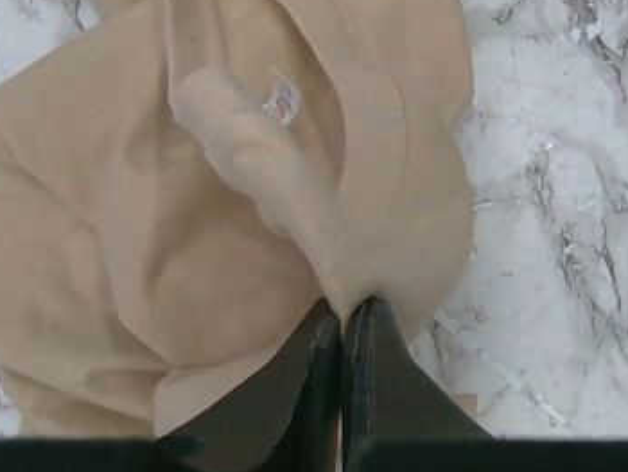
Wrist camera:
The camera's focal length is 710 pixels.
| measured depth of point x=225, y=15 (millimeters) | 309 |
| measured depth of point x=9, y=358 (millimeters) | 317 |
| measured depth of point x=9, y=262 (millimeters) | 326 |
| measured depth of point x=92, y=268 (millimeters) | 323 |
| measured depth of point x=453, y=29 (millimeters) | 326 |
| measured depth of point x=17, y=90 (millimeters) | 329 |
